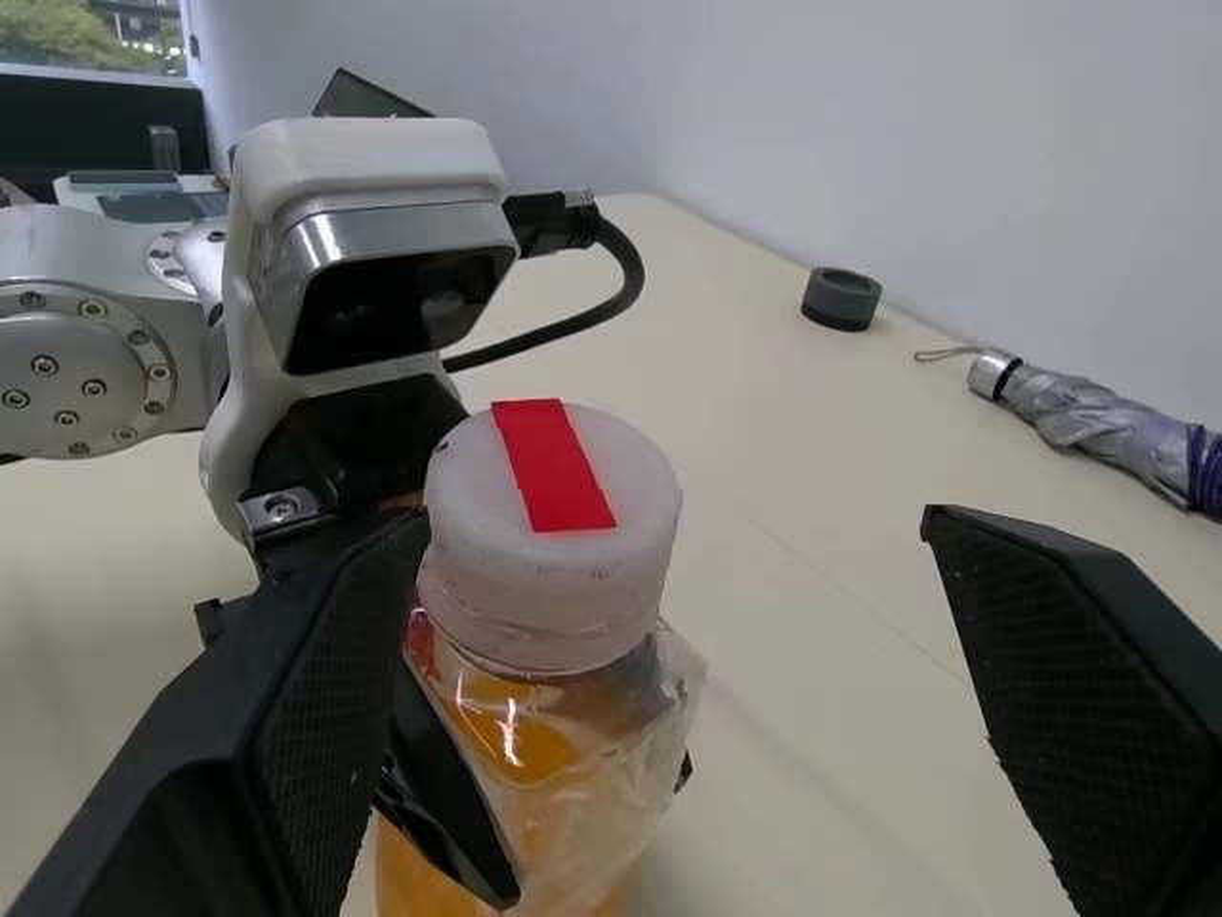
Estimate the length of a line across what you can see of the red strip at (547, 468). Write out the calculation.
Physical span ~ 1.3 cm
Opposite edges: (515, 480), (585, 454)
Span in pixels = sqrt((585 - 515)**2 + (480 - 454)**2) = 75 px
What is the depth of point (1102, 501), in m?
0.483
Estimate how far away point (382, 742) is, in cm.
8.4
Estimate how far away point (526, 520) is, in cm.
11.2
